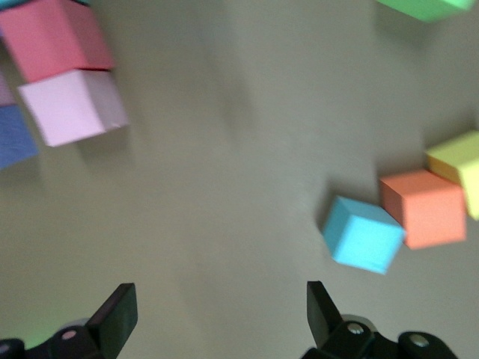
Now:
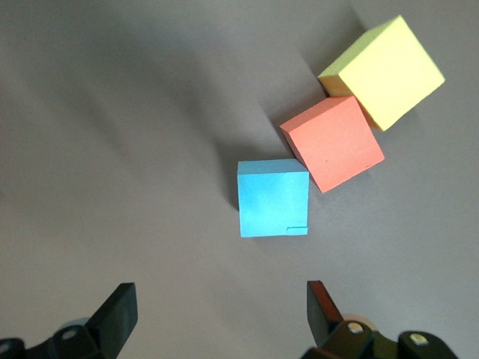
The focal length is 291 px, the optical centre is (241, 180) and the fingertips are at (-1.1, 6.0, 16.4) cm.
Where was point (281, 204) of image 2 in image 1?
[374, 247]
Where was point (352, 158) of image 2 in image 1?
[442, 232]
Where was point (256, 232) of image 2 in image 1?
[347, 260]
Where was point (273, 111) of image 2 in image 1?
[380, 165]
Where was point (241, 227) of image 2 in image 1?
[336, 252]
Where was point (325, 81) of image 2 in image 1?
[434, 161]
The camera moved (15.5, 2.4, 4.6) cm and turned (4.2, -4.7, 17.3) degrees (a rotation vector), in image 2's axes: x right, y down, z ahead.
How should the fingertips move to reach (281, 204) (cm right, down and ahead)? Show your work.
Match in image 1: (374, 247)
Lens distortion: small
Corrected for the turn = (374, 247) rotated by (-4.2, 4.7, -17.3) degrees = (424, 224)
Shift in x = 424 − 281 = 143 px
Pixels from centre = 424 − 241 = 183 px
Depth = (focal length × move right − pixels from centre × move ahead) ÷ shift = (291 × 15.5 − 183 × 4.6) ÷ 143 = (4510.5 − 841.8) ÷ 143 = 3668.7 ÷ 143 = 25.7 cm
Right of the camera = (x − centre x) × depth ÷ focal length = (281 − 241) × 25.7 ÷ 291 = 3.5 cm
Down from the camera = (y − centre y) × depth ÷ focal length = (204 − 180) × 25.7 ÷ 291 = 2.1 cm
Offset = (right, down, depth) − fingertips = (3.5, 2.1, 25.7) − (-1.1, 6.0, 16.4) = (4.6, -3.9, 9.3) cm
Between the fingers? no
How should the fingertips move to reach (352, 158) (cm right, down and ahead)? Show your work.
Match in image 1: (442, 232)
Lens distortion: small
Corrected for the turn = (442, 232) rotated by (-4.2, 4.7, -17.3) degrees = (492, 187)
Shift in x = 492 − 352 = 140 px
Pixels from centre = 492 − 241 = 251 px
Depth = (focal length × move right − pixels from centre × move ahead) ÷ shift = (291 × 15.5 − 251 × 4.6) ÷ 140 = (4510.5 − 1154.6) ÷ 140 = 3355.9 ÷ 140 = 24.0 cm
Right of the camera = (x − centre x) × depth ÷ focal length = (352 − 241) × 24.0 ÷ 291 = 9.2 cm
Down from the camera = (y − centre y) × depth ÷ focal length = (158 − 180) × 24.0 ÷ 291 = -1.8 cm
Offset = (right, down, depth) − fingertips = (9.2, -1.8, 24.0) − (-1.1, 6.0, 16.4) = (10.3, -7.8, 7.6) cm
Between the fingers? no
